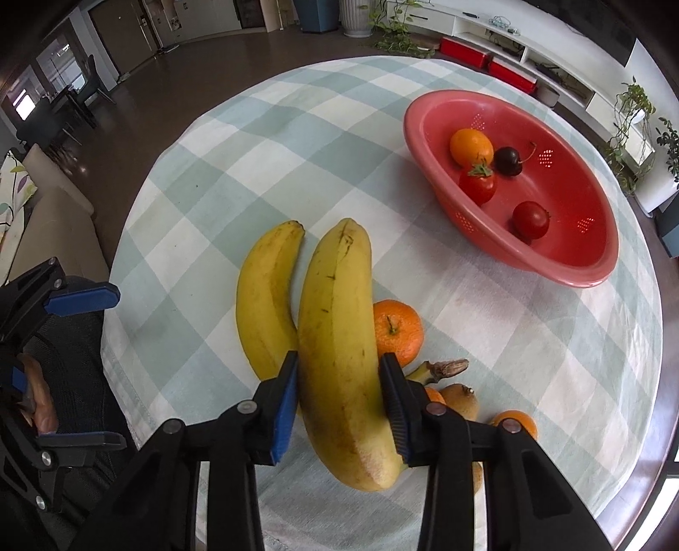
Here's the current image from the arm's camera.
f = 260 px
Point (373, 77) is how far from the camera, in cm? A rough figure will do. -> ~25 cm
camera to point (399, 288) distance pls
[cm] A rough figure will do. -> ~17 cm
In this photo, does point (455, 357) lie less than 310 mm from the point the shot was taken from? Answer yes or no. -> Yes
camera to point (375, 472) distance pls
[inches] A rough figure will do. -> ~3 in
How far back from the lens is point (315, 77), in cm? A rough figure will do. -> ~26 cm
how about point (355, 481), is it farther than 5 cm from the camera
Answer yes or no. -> Yes
